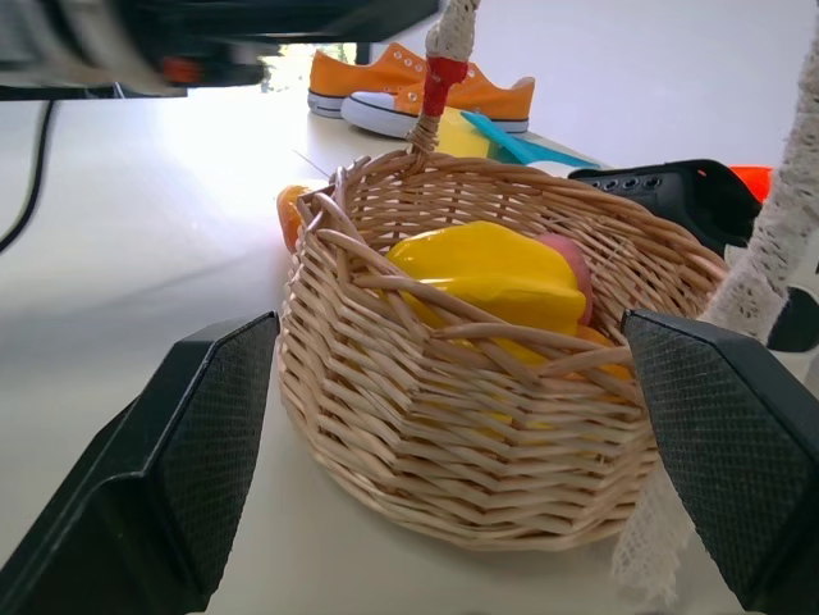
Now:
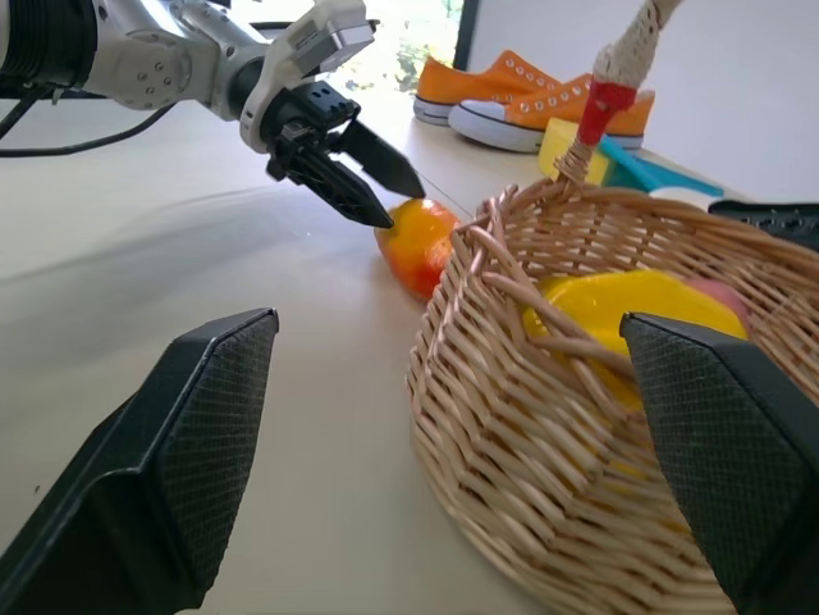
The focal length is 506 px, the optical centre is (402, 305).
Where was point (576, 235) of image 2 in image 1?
[440, 204]
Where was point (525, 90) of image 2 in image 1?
[413, 80]
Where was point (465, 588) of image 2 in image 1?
[330, 523]
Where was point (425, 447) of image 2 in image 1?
[293, 403]
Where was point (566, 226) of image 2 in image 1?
[428, 195]
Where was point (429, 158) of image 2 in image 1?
[323, 149]
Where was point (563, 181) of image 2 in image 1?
[416, 152]
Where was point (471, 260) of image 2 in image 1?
[311, 221]
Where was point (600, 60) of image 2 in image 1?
[429, 37]
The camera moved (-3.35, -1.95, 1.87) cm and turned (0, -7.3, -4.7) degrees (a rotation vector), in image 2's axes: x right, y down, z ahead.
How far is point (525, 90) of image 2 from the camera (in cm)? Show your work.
In image 1: (413, 80)
Lens distortion: small
With the camera's turn undone = (413, 80) rotated by (0, 7.3, 4.7) degrees = (497, 81)
Disparity in x = 497 - 525 = -28 px
Pixels from centre = 497 - 402 = 95 px
Depth = (focal length * move right - pixels from centre * move ahead) / disparity = (506 * (-3.35) - 95 * 1.87) / (-28) = (-1695.1 - 177.65) / (-28) = -1872.75 / (-28) = 66.9 cm
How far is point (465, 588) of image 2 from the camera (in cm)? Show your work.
In image 1: (330, 523)
Lens distortion: small
With the camera's turn undone = (330, 523) rotated by (0, 7.3, 4.7) degrees = (378, 516)
Disparity in x = 378 - 465 = -87 px
Pixels from centre = 378 - 402 = -24 px
Depth = (focal length * move right - pixels from centre * move ahead) / disparity = (506 * (-3.35) - (-24) * 1.87) / (-87) = (-1695.1 - (-44.88)) / (-87) = -1650.22 / (-87) = 19.0 cm
